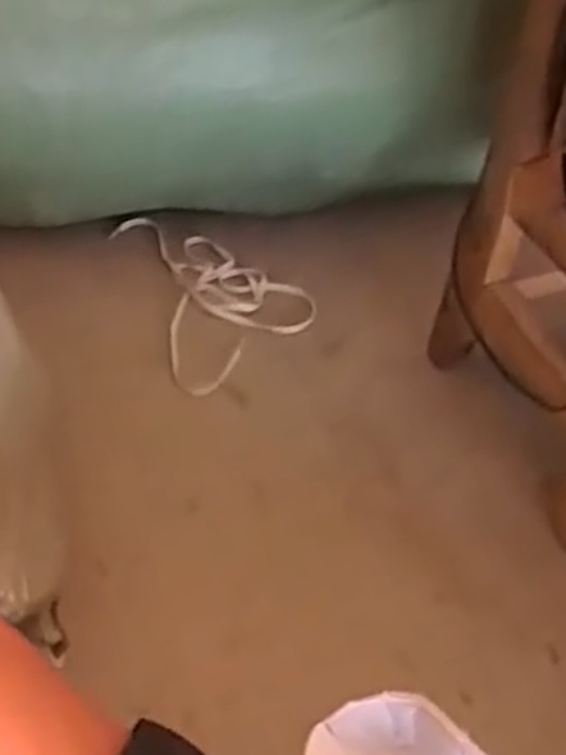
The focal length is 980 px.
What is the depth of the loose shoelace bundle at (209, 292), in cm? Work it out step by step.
Opposite edges: (119, 223), (226, 380)
Real size ≈ 21.8 cm
Apparent size = √((226 − 119)² + (380 − 223)²) = 190 px
Distance from the camera = focal length × real size / apparent size = 980 × 21.8 / 190 = 112.4 cm
